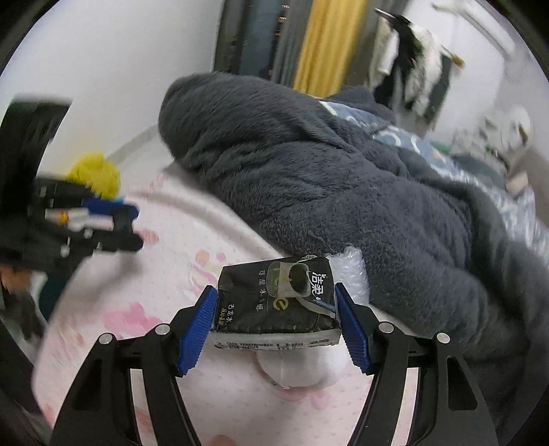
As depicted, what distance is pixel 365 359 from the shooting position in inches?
2.42

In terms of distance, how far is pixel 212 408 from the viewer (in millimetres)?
110

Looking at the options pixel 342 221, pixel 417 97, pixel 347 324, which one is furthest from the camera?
pixel 417 97

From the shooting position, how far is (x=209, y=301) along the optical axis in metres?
0.10

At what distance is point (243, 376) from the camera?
13.6 cm

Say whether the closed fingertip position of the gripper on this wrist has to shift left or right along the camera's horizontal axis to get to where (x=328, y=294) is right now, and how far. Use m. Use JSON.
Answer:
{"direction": "right", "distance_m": 0.028}

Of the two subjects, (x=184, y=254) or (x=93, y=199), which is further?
(x=184, y=254)

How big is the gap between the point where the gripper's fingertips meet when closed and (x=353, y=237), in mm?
98

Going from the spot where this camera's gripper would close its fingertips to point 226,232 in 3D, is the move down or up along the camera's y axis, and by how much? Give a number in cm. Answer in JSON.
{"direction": "up", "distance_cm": 3.5}

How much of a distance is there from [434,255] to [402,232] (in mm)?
53

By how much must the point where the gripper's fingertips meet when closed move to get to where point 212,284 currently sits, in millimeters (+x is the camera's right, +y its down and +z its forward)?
(-58, 13, 59)

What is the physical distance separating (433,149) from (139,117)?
5.349 ft

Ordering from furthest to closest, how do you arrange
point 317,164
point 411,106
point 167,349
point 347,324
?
point 411,106, point 317,164, point 347,324, point 167,349

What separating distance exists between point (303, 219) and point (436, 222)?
0.16m

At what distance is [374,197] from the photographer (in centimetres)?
20.2

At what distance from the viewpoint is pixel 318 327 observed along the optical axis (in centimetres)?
9.3

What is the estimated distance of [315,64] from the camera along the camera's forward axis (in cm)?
132.5

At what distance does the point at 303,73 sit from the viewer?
139.0 centimetres

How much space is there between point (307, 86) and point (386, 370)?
1957 mm

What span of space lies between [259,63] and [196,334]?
95.81 inches

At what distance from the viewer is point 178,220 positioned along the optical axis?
0.23 m

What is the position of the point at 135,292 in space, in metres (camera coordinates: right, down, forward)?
(-0.127, 0.056, 0.158)

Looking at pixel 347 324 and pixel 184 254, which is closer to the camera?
pixel 347 324

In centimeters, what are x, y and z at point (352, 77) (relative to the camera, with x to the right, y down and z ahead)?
(63.1, -123.7, 127.9)

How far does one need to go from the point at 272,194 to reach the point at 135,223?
6.60 inches

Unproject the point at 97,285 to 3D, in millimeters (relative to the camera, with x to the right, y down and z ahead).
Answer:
(-177, 55, 152)

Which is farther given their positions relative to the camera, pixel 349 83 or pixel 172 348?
pixel 349 83
